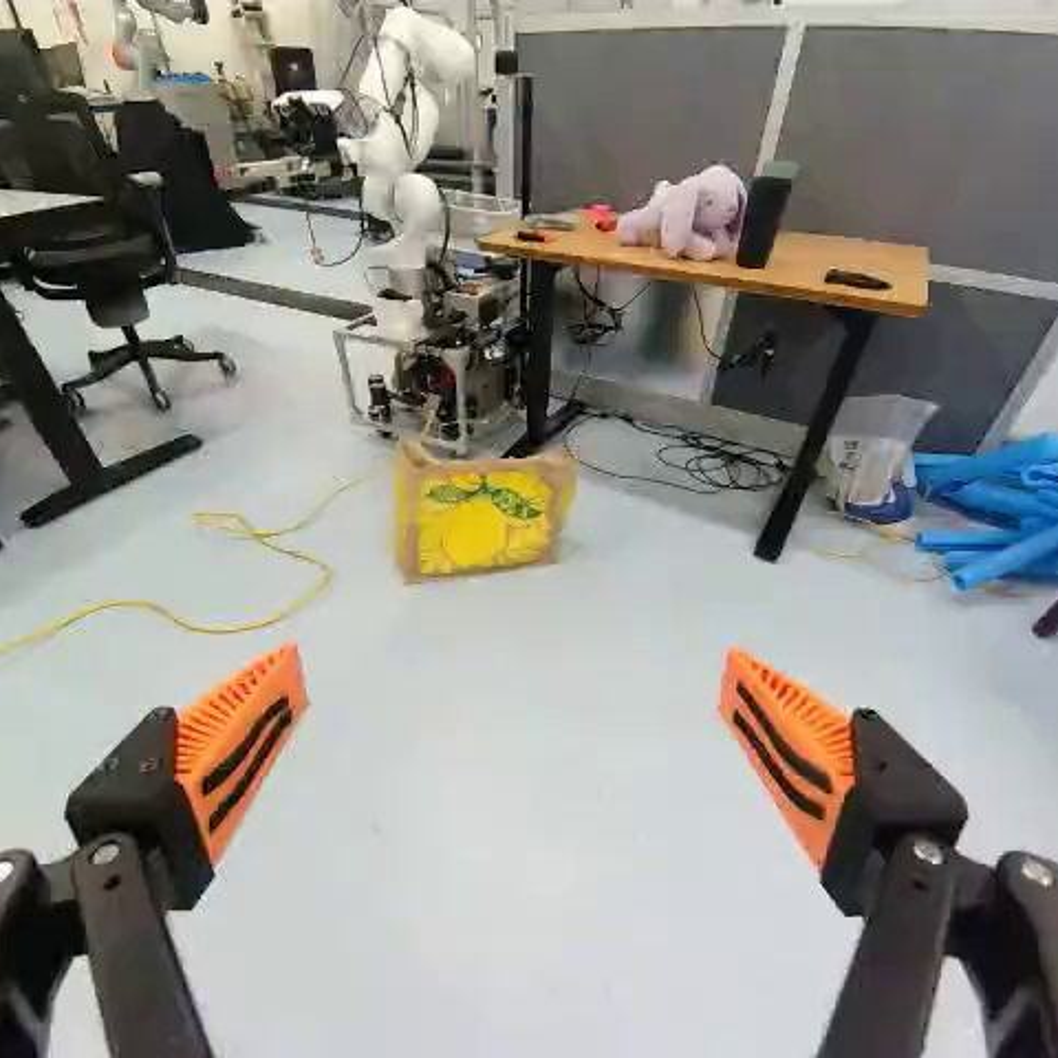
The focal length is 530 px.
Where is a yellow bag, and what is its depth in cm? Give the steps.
Position in the image: (486, 521)
Endpoints: (479, 571), (485, 459)
Apparent size = √((485 − 479)² + (571 − 459)²) = 112 px
Physical size ≈ 29.6 cm
Distance = focal length × physical size ÷ apparent size = 530 × 29.6 ÷ 112 = 140.1 cm
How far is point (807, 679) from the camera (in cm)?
118.1
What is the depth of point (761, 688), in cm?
15.6
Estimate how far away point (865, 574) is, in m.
1.440
